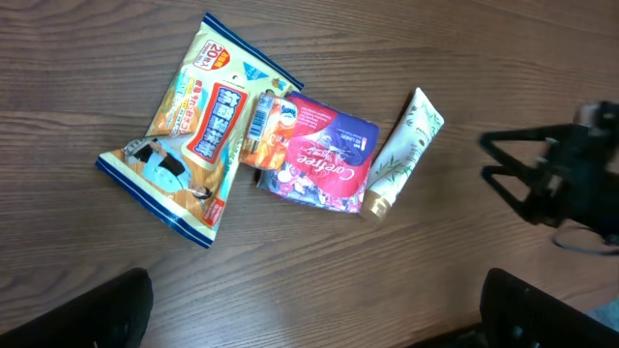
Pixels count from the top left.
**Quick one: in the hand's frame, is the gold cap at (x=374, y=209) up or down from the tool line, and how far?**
Down 15.3 centimetres.

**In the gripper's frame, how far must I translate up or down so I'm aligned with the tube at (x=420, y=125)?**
Down 6.7 centimetres.

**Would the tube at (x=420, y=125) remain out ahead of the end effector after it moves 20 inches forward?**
No.

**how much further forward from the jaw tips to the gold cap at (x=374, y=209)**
28.5 centimetres.

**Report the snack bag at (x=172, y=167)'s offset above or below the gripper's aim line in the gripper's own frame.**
Down 6.1 centimetres.

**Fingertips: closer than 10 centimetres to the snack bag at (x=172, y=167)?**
No.

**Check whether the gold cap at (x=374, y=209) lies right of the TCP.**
Yes.

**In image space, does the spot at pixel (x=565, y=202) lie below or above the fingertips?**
Above.

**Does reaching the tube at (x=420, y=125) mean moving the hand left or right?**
Right.

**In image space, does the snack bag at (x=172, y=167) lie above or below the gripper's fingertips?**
Above.

